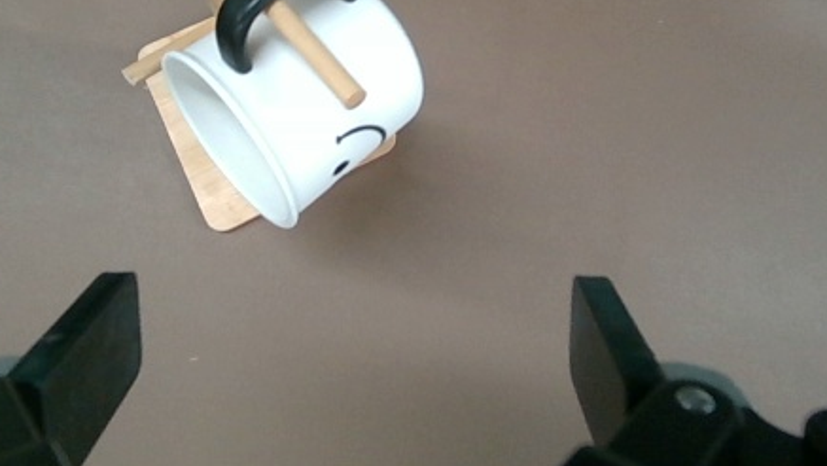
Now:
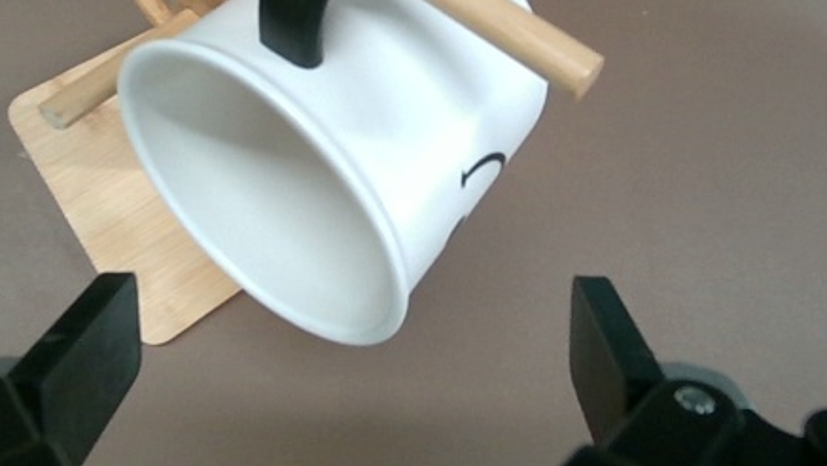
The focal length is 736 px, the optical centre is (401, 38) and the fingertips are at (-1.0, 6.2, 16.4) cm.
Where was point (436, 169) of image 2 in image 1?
[315, 134]
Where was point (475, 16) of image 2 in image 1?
[309, 59]
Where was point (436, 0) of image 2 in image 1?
[295, 47]
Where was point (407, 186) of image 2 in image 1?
[292, 143]
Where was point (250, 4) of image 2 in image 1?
[215, 32]
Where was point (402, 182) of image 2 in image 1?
[288, 141]
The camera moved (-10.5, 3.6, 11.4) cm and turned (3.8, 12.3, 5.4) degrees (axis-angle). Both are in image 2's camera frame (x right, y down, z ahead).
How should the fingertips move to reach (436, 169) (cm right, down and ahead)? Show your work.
Match in image 1: (315, 134)
Lens distortion: small
Without the rotation = (315, 134) rotated by (-3.8, -12.3, -5.4) degrees = (159, 206)
Parallax in x = 159 - 436 = -277 px
Pixels from centre = 159 - 401 = -242 px
Depth = (focal length · move right - pixels from centre · move ahead) / parallax = (736 · (-10.5) - (-242) · 11.4) / (-277) = (-7728 - (-2758.8)) / (-277) = -4969.2 / (-277) = 17.9 cm
Right of the camera = (x - centre x) · depth / focal length = (436 - 401) · 17.9 / 736 = 0.9 cm
Down from the camera = (y - centre y) · depth / focal length = (169 - 38) · 17.9 / 736 = 3.2 cm
From the fingertips = (right, down, depth) - fingertips = (0.9, 3.2, 17.9) - (-1.0, 6.2, 16.4) = (1.9, -3.0, 1.5) cm
Would the fingertips close on that exact spot? no
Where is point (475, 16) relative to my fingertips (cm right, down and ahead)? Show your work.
Match in image 1: (309, 59)
Lens distortion: small
Without the rotation = (309, 59) rotated by (-3.8, -12.3, -5.4) degrees = (146, 127)
Parallax in x = 146 - 475 = -329 px
Pixels from centre = 146 - 401 = -255 px
Depth = (focal length · move right - pixels from centre · move ahead) / parallax = (736 · (-10.5) - (-255) · 11.4) / (-329) = (-7728 - (-2907)) / (-329) = -4821 / (-329) = 14.7 cm
Right of the camera = (x - centre x) · depth / focal length = (475 - 401) · 14.7 / 736 = 1.5 cm
Down from the camera = (y - centre y) · depth / focal length = (16 - 38) · 14.7 / 736 = -0.4 cm
From the fingertips = (right, down, depth) - fingertips = (1.5, -0.4, 14.7) - (-1.0, 6.2, 16.4) = (2.5, -6.6, -1.7) cm
Would the fingertips close on that exact spot? no
